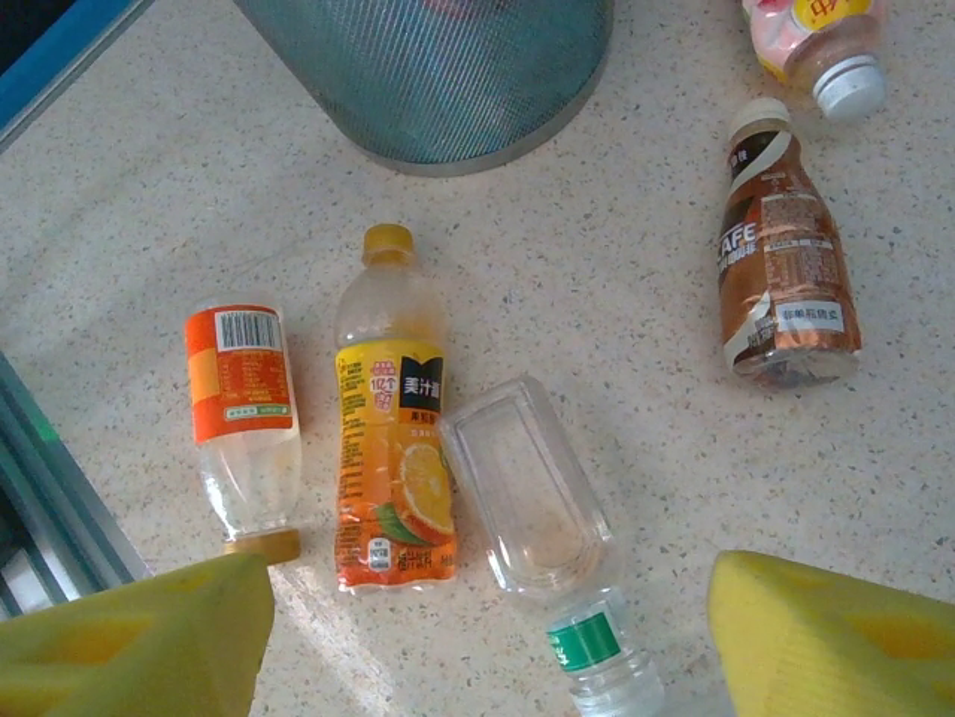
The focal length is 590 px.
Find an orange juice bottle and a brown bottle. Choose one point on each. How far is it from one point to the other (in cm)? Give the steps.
Orange juice bottle: at (391, 463), depth ≈ 28.8 cm
Brown bottle: at (784, 262), depth ≈ 27.3 cm
Offset across the image ≈ 21.1 cm
Depth offset = 28.8 − 27.3 = 1.5 cm
Distance = √(offset across the image² + depth offset²) = √(21.1² + 1.5²) = 21.2 cm
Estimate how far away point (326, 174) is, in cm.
42.4
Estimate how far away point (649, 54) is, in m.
0.390
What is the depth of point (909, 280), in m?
0.313
